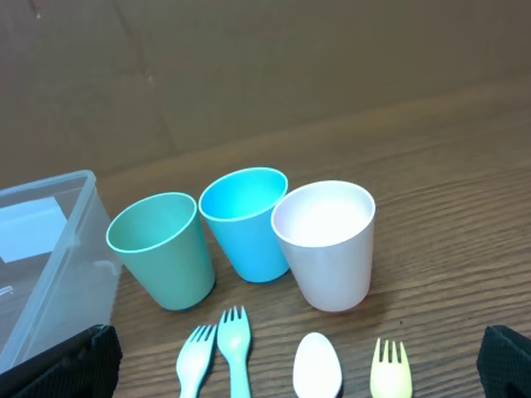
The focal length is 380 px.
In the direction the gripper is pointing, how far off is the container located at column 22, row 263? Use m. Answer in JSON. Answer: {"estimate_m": 0.268}
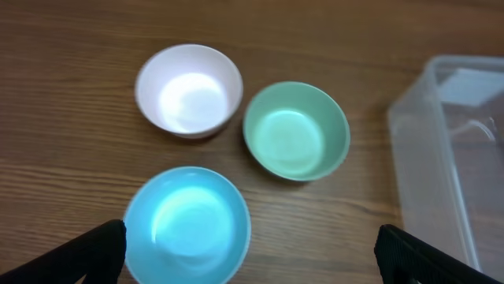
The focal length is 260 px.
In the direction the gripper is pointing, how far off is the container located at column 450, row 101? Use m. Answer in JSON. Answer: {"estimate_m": 0.257}
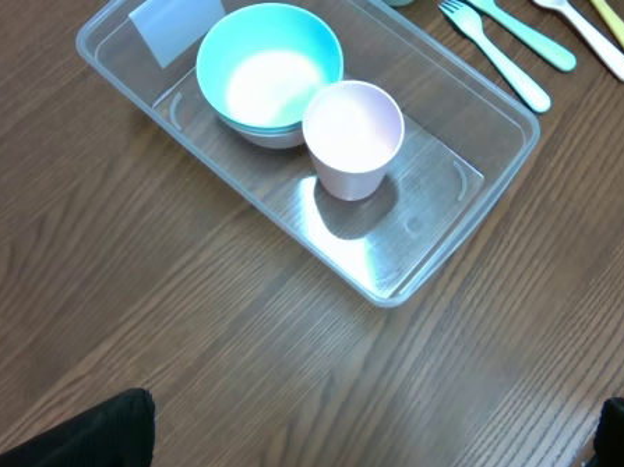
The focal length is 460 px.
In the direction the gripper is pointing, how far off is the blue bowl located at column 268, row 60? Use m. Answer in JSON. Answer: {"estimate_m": 0.388}
